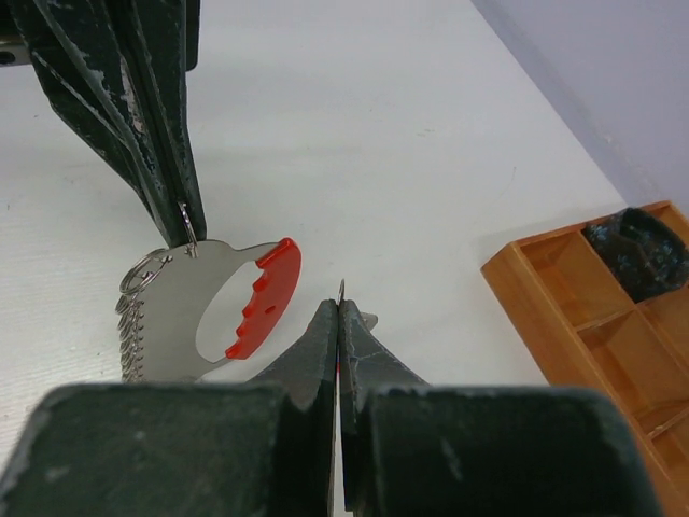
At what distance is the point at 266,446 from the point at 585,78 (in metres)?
0.683

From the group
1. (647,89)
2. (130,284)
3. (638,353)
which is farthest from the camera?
(647,89)

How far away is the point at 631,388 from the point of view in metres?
0.368

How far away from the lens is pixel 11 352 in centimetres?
24.8

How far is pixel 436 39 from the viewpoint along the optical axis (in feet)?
1.963

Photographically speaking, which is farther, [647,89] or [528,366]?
[647,89]

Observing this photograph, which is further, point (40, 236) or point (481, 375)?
point (481, 375)

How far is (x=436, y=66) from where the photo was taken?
22.05 inches

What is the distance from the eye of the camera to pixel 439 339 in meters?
0.341

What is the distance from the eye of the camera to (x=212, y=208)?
0.343 m

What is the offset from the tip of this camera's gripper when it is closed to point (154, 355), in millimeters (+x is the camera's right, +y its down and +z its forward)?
(-81, 25, 32)

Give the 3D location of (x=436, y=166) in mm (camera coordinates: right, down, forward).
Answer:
(99, -101, 453)

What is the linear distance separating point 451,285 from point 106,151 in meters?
0.293

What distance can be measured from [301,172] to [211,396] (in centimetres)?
37.1

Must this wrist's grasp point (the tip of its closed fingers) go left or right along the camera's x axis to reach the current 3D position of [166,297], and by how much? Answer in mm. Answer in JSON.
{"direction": "left", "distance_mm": 67}

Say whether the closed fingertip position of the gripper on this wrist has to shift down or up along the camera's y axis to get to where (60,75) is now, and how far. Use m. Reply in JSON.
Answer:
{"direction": "up", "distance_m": 0.079}

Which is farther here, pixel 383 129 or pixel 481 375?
pixel 383 129

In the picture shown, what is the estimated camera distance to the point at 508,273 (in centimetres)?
36.3

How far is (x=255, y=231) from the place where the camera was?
34.4cm

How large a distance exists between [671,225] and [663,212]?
0.65 inches

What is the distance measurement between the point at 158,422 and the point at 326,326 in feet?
0.268

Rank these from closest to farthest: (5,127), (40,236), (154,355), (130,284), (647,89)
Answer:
(130,284), (154,355), (40,236), (5,127), (647,89)

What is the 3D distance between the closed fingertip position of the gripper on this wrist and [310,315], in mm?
173

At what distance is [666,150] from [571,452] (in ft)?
1.985

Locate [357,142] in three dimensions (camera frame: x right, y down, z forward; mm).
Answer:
(14, -121, 435)

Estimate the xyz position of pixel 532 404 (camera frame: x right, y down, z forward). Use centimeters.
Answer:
(1.5, 1.1, 3.3)

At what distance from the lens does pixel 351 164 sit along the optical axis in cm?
41.6
